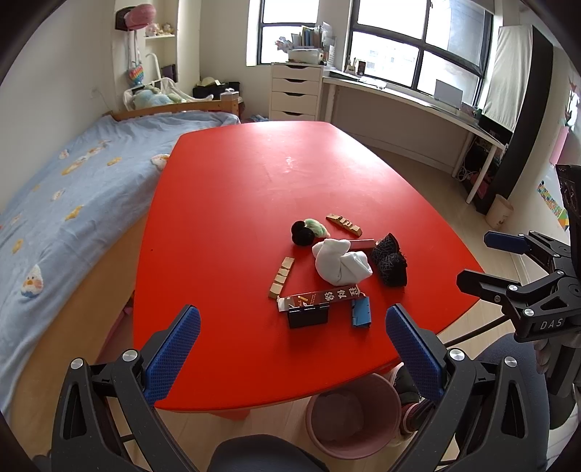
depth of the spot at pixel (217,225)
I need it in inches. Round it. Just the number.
12
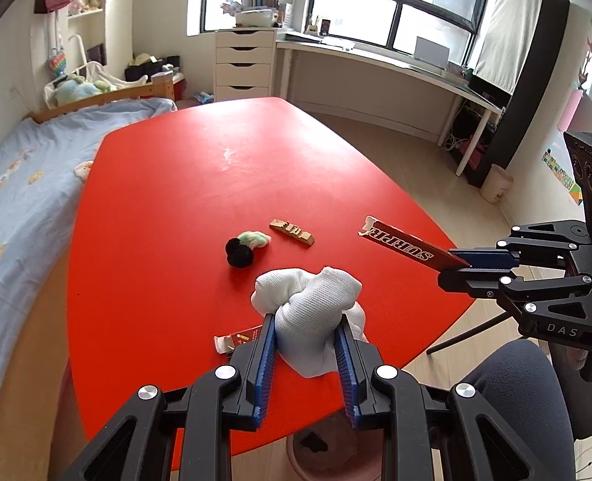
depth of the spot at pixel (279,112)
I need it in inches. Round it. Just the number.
24
